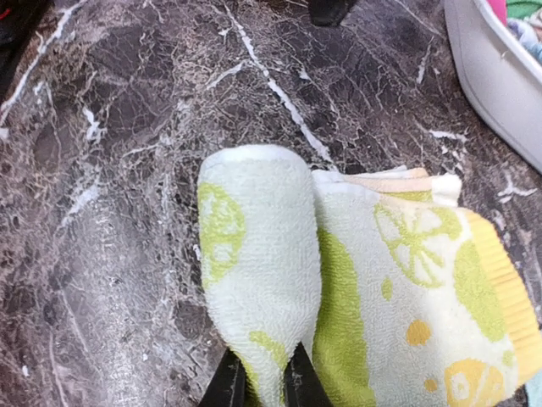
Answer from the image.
How far does the camera sit from the tub located at <500, 75>? Round it. Say it as you would aloud.
six inches
What left/right and up/down correction puts the tub located at <500, 75> dead ahead of the jaws? Round it. Say it as you would aloud.
right seven inches, then up four inches
